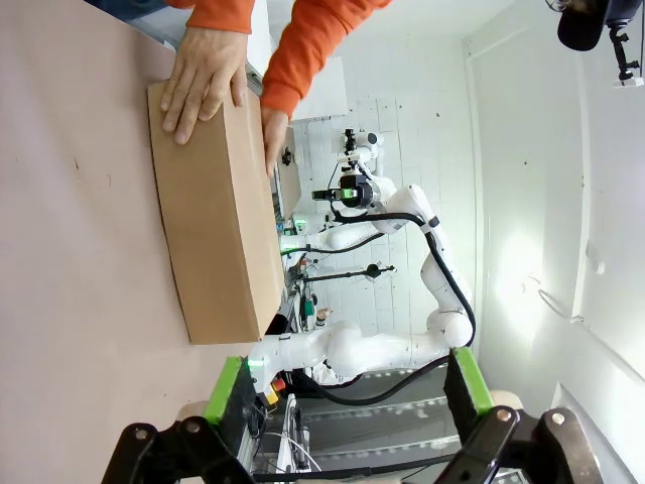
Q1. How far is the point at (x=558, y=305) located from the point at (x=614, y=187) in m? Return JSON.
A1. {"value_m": 0.94}

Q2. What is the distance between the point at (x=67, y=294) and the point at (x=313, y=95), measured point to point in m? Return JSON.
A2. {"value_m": 2.17}

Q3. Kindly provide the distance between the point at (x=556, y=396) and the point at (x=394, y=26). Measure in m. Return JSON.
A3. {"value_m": 3.06}

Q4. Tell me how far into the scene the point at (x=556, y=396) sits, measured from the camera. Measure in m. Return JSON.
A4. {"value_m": 2.04}

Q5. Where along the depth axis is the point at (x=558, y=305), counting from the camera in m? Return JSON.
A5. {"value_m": 2.03}

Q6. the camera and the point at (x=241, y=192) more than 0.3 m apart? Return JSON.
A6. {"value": true}

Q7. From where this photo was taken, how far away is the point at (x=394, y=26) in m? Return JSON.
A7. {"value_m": 2.54}

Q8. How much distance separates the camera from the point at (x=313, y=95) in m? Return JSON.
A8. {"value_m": 2.16}

